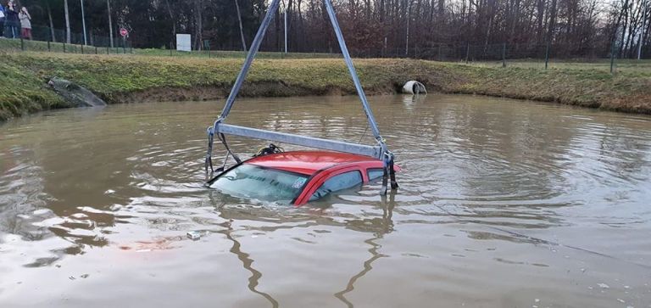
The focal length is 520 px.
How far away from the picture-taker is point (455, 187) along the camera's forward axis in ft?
28.0

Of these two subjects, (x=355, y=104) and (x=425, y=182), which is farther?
(x=355, y=104)

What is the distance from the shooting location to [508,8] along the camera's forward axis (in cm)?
5428

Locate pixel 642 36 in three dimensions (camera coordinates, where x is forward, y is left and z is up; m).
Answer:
(50.84, -31.29, 11.53)

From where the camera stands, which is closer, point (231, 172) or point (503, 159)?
point (231, 172)

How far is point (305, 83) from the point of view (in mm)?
30656

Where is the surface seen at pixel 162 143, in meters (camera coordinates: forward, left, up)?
(12.40, 3.92, 0.24)

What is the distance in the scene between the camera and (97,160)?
1012cm

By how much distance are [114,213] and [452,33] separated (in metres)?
51.9

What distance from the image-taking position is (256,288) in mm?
4648

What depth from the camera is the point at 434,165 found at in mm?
10320

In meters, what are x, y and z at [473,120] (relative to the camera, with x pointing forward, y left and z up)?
(18.47, -5.30, 1.18)

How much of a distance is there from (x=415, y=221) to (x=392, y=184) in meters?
1.17

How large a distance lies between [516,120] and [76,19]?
51.8 m

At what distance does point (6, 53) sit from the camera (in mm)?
22094

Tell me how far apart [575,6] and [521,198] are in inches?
2057

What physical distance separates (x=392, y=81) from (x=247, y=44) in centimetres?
3545

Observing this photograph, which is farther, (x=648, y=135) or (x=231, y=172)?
(x=648, y=135)

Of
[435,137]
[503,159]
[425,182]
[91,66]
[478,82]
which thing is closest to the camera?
[425,182]

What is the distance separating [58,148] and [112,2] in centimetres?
5191

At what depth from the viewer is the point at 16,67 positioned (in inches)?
821

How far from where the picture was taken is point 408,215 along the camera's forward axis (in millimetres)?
6902

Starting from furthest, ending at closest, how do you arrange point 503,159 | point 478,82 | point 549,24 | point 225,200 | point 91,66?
1. point 549,24
2. point 478,82
3. point 91,66
4. point 503,159
5. point 225,200
